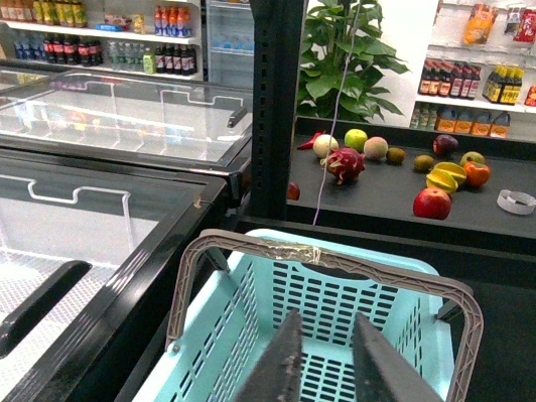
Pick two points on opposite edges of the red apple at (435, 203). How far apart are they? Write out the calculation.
Physical size ≈ 9.3 cm
Opposite edges: (414, 200), (450, 205)
Size in pixels = √((450 − 414)² + (205 − 200)²) = 36 px
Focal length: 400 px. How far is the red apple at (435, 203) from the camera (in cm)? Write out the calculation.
Distance = focal length × physical size / size in pixels = 400 × 9.3 / 36 = 103.3 cm
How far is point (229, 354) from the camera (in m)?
0.55
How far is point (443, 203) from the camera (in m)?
1.06
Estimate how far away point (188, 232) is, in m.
0.68
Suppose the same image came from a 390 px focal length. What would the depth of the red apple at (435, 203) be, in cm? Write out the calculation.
Distance = focal length × physical size / size in pixels = 390 × 9.3 / 36 = 100.8 cm
